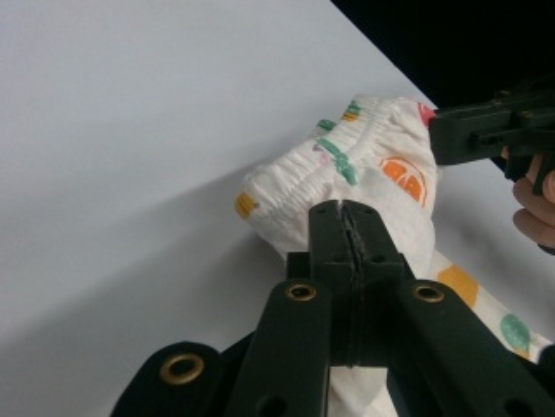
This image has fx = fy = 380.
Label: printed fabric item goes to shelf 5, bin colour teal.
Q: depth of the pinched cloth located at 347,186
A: 12.0cm
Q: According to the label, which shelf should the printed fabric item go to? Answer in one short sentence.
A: It should go to shelf 5.
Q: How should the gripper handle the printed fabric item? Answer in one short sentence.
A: Pinch it gently by an edge and lift slowly so that it doesn't snag or stretch.
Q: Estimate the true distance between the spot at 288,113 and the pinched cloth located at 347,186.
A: 15.0cm
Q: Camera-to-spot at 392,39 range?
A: 45.7cm
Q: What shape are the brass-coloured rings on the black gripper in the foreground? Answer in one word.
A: Round
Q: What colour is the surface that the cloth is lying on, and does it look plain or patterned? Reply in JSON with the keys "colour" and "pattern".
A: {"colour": "white", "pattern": "plain"}
